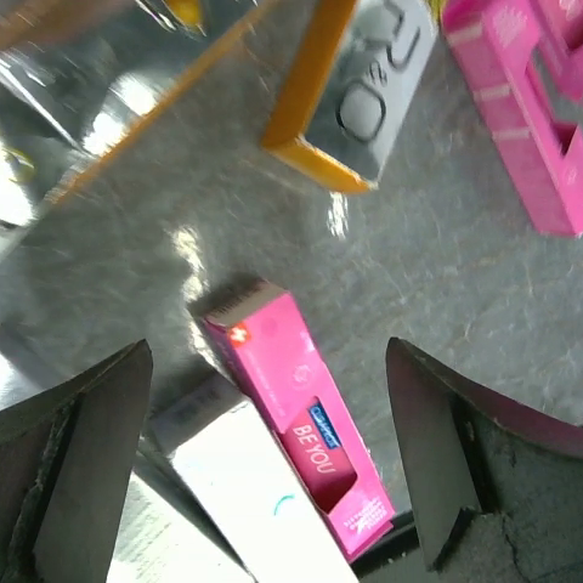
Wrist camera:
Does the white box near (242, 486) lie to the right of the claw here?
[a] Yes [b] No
[b] No
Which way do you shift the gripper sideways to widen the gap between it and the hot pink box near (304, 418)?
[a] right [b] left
[b] left
